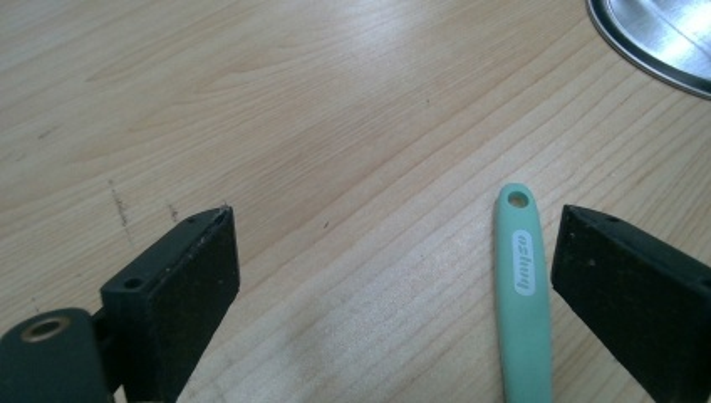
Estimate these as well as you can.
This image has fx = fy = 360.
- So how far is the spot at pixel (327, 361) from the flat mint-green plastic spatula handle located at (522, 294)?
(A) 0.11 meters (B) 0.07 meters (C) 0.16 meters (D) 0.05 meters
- B
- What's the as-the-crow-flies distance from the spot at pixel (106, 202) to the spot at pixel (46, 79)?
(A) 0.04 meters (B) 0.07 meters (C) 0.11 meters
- C
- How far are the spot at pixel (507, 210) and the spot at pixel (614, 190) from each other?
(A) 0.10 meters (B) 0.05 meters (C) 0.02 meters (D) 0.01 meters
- B
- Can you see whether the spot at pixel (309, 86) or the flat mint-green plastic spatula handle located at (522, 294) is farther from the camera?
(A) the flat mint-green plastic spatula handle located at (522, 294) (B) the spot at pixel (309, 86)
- B
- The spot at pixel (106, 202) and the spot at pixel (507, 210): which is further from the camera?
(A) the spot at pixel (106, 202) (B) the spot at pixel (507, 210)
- A
